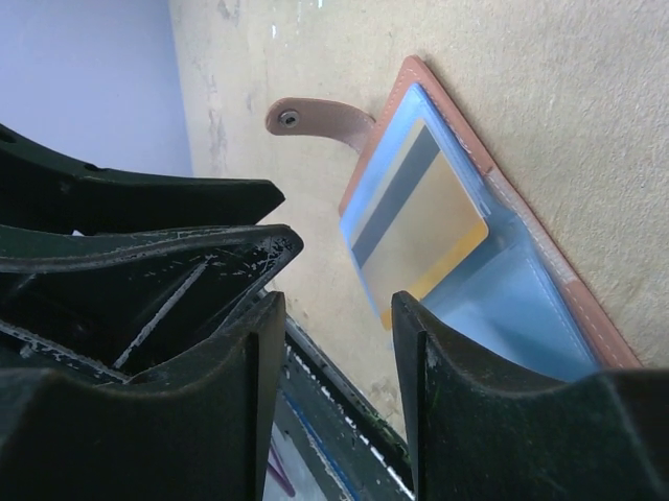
hand lateral shift for the black table-edge rail at (345, 418): 0.4 cm to the right
the black table-edge rail at (345, 418) axial distance ahead of gripper: 1.1 cm
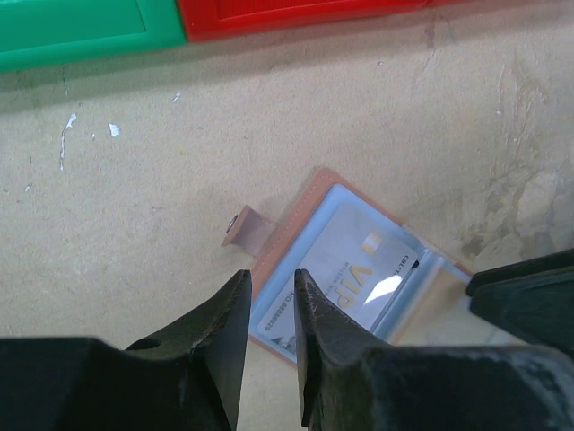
hand lateral shift for the pale card marked VIP at (345, 281): 3.8 cm to the right
the pale card marked VIP at (345, 281) axial distance ahead of gripper: 2.3 cm
